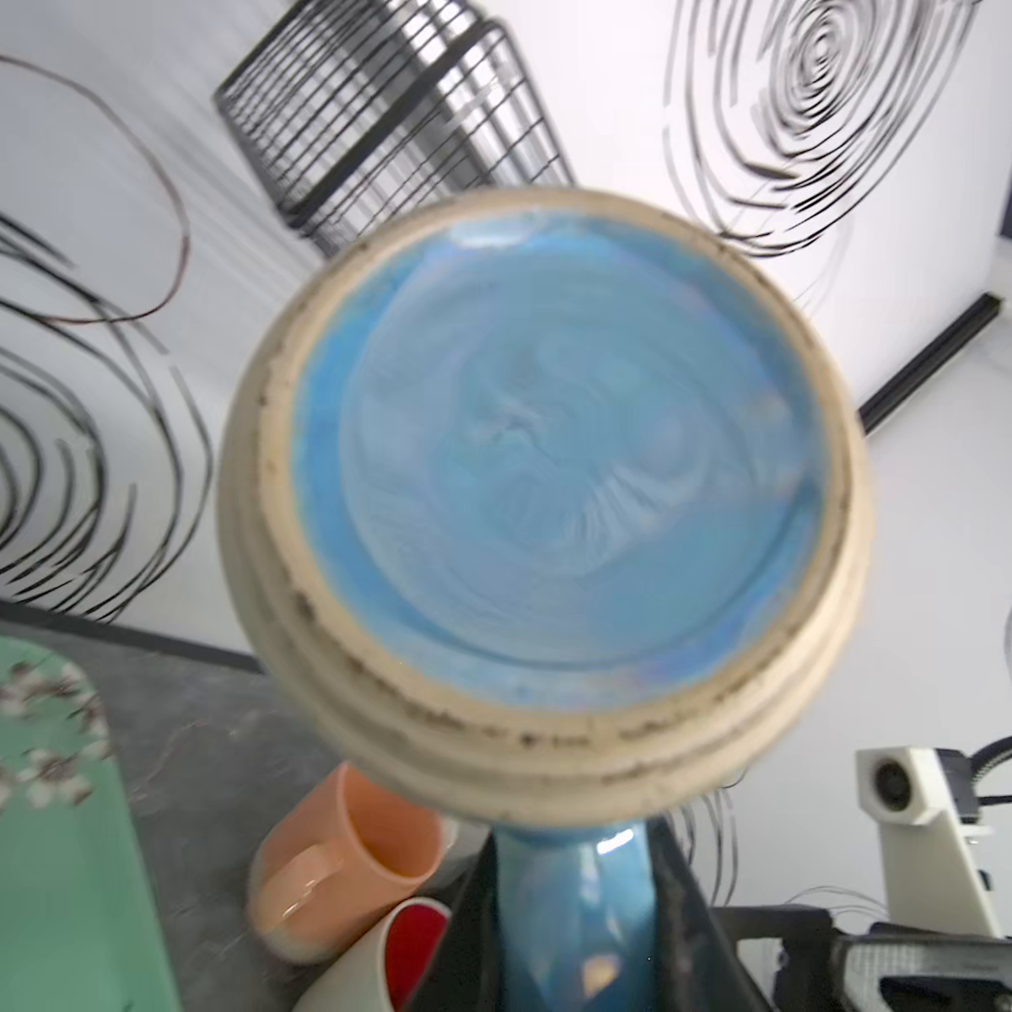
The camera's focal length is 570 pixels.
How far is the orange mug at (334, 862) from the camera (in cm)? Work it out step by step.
Physical span ~ 8.5 cm
Edges: (288, 814), (384, 913)
Span in pixels = sqrt((384 - 288)**2 + (913 - 814)**2) = 138 px
Depth = focal length * physical span / span in pixels = 570 * 8.5 / 138 = 35.1 cm
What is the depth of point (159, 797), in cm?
35.5
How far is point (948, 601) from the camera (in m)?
0.756
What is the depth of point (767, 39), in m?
0.423
